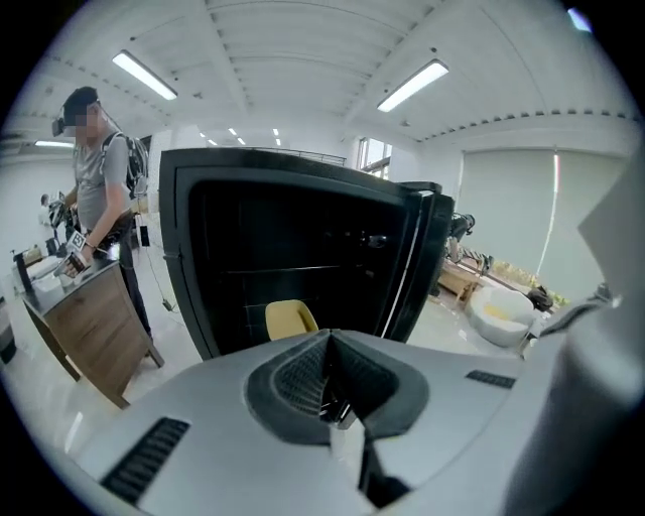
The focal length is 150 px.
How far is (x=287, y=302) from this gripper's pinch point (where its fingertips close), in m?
0.356

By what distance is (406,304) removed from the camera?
0.268 m

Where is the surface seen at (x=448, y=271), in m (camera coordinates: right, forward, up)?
(1.733, 1.770, -0.202)

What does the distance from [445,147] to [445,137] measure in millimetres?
226

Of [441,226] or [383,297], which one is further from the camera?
[383,297]

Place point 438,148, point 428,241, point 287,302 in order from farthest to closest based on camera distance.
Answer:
point 438,148
point 287,302
point 428,241

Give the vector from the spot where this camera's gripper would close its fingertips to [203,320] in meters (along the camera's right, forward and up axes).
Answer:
(-0.167, 0.049, -0.030)

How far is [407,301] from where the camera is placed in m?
0.266

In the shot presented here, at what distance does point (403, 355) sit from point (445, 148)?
3980 millimetres

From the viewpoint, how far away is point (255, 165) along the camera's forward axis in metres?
0.132

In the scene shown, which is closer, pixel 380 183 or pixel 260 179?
pixel 260 179

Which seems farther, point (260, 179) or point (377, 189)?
point (377, 189)

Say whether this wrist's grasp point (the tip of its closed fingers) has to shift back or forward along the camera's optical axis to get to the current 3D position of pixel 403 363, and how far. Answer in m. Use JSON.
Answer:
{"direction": "back", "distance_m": 0.055}

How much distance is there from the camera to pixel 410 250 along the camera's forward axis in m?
0.250

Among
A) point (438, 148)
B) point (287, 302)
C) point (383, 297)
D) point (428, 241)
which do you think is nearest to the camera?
point (428, 241)

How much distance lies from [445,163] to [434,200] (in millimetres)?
3627

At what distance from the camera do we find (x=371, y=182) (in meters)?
0.190

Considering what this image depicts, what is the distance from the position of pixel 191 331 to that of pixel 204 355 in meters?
0.053

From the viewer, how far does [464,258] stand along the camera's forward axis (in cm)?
204.1

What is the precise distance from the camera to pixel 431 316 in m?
1.506

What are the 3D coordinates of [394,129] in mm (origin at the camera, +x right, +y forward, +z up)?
(1516, 2545, 2771)

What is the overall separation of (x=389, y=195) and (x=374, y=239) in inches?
3.77

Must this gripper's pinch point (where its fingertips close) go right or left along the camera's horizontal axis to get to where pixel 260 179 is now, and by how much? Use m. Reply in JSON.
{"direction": "left", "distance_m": 0.074}

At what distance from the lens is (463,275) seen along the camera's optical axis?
5.401ft

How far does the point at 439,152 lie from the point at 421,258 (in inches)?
150.60

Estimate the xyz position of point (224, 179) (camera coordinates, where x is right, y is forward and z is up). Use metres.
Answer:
(-0.100, 0.126, 0.077)

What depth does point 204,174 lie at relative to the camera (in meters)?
0.115
